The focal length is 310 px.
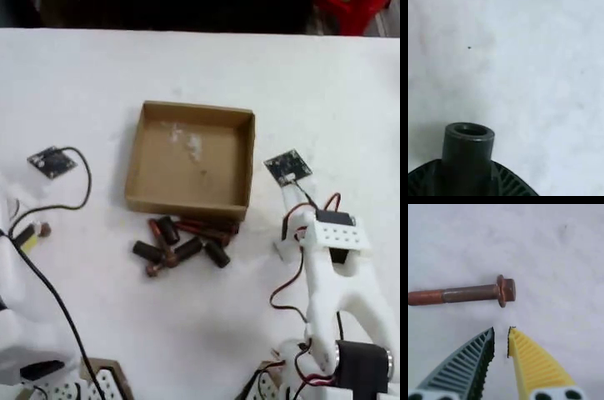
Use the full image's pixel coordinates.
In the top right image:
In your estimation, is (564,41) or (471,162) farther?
(564,41)

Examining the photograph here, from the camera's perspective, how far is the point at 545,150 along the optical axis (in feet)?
0.44

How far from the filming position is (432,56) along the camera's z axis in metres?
0.12

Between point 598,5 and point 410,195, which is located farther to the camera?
point 598,5

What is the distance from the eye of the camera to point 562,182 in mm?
138

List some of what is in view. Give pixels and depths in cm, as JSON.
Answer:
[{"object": "upright black sleeve", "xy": [468, 144], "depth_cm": 10.0}]

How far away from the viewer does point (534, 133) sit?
0.13m

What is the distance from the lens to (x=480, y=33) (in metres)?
0.12

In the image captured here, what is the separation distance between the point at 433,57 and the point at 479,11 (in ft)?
0.08

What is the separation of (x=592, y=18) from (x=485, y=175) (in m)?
0.07

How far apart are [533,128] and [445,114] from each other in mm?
38

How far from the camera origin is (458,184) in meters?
0.10

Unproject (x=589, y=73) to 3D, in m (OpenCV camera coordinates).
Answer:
(0.034, -0.010, 0.132)

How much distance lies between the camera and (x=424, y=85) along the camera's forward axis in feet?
0.39

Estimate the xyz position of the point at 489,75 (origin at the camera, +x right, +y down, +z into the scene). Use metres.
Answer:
(-0.007, -0.009, 0.123)

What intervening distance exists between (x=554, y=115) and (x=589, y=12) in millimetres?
43

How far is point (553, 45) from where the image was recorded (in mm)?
127
